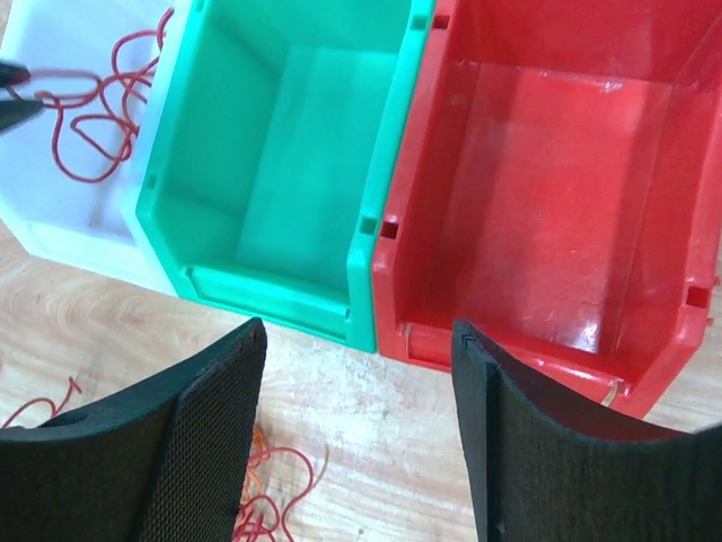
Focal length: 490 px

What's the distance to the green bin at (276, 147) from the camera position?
0.302m
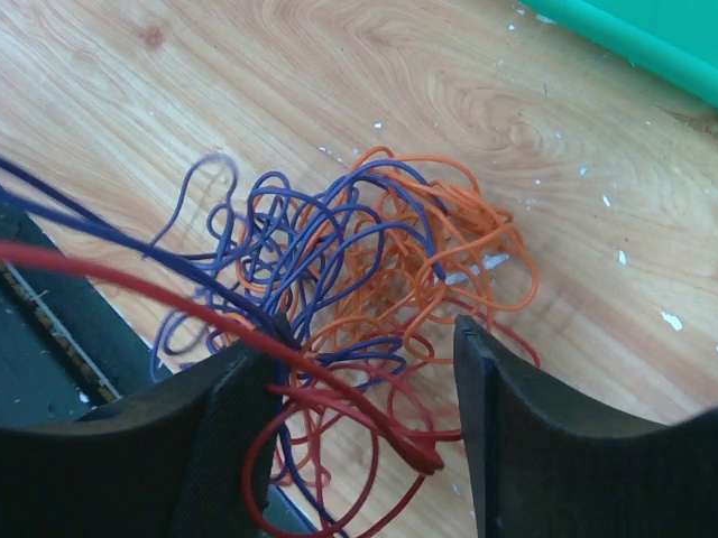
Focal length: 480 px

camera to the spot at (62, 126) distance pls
0.271m
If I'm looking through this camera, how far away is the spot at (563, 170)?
0.172m
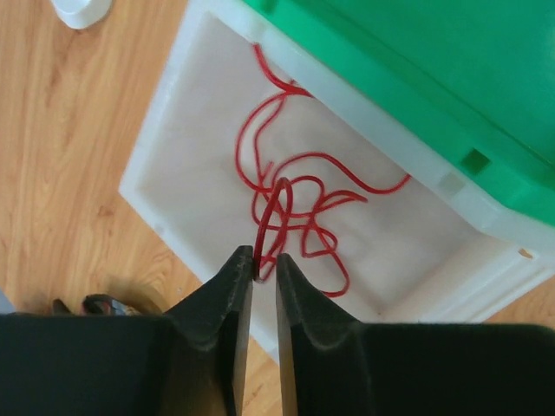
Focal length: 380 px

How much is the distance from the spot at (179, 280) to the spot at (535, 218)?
0.267m
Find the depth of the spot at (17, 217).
0.442m
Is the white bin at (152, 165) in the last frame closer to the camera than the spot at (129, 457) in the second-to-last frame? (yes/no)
no
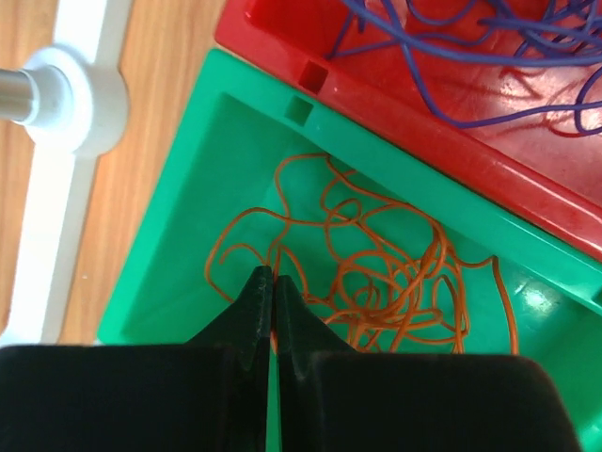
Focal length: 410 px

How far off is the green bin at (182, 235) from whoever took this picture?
0.148m
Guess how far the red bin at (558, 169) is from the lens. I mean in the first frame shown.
0.251m
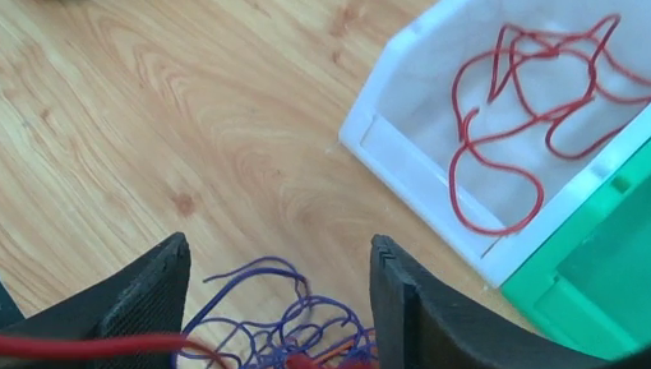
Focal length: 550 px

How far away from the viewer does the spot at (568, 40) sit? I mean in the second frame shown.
0.180m
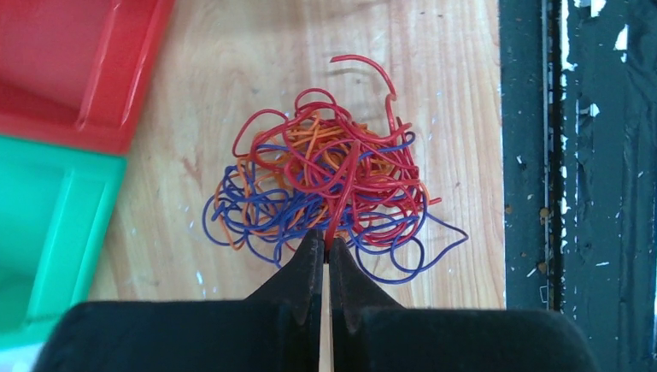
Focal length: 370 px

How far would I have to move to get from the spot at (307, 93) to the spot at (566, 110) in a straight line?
0.167m
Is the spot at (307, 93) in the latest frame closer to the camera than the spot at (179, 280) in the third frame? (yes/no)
yes
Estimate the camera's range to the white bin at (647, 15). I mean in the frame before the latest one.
0.306m
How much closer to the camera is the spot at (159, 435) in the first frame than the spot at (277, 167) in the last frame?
0.146m
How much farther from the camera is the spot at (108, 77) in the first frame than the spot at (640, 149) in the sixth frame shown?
0.094m
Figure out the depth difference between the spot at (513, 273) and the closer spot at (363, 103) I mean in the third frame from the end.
0.066m
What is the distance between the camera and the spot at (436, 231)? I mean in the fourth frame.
0.175m
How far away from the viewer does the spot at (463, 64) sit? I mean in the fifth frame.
0.347m
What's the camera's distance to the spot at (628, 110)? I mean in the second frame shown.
0.168m
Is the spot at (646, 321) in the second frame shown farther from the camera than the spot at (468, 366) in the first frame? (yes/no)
yes
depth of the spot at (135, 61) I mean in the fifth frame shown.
0.388m
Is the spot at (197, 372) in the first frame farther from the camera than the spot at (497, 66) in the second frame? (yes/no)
no
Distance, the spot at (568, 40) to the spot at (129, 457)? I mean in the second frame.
0.197m
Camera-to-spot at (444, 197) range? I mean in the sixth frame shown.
0.244m
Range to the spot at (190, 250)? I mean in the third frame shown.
0.190m
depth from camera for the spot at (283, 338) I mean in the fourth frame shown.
0.086m
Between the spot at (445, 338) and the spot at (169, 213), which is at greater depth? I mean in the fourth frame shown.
the spot at (445, 338)
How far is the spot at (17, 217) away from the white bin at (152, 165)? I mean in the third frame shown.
0.351m
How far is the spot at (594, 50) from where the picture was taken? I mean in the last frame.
0.230m
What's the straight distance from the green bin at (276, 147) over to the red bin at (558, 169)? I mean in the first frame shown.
0.166m
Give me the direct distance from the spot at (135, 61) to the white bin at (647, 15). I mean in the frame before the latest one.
0.324m
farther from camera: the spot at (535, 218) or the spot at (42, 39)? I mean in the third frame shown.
the spot at (42, 39)
